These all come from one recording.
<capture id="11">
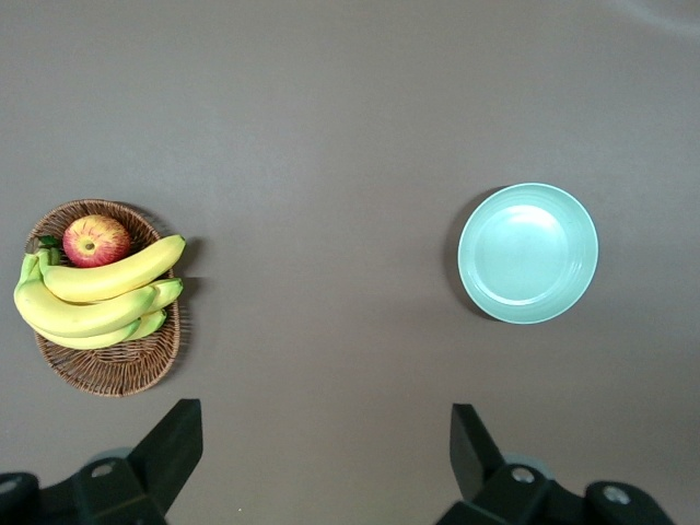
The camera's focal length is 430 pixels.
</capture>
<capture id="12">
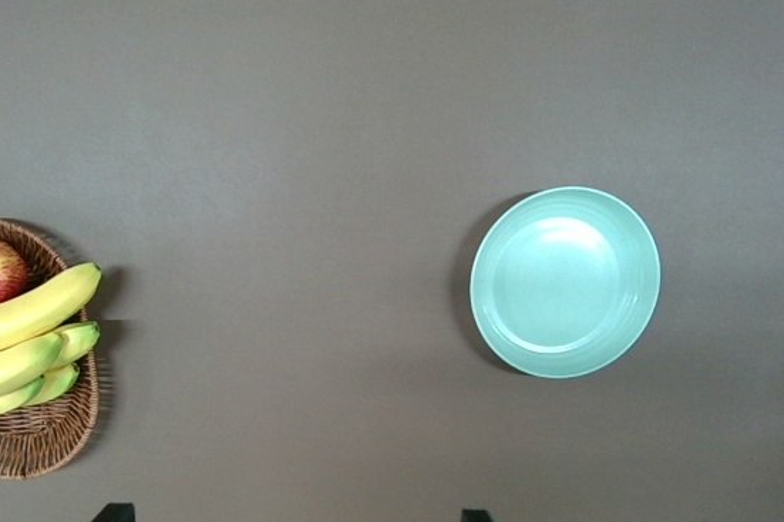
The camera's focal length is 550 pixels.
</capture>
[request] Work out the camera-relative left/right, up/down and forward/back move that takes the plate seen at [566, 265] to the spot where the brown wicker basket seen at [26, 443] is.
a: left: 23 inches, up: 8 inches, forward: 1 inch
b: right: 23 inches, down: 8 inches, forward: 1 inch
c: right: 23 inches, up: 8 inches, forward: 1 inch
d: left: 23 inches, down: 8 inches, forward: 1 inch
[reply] d
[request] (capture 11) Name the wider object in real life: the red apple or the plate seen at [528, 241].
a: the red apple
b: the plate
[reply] b
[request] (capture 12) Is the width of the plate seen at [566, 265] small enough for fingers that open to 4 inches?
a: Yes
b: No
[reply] b
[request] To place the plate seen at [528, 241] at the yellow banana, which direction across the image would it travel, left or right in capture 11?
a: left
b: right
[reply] a
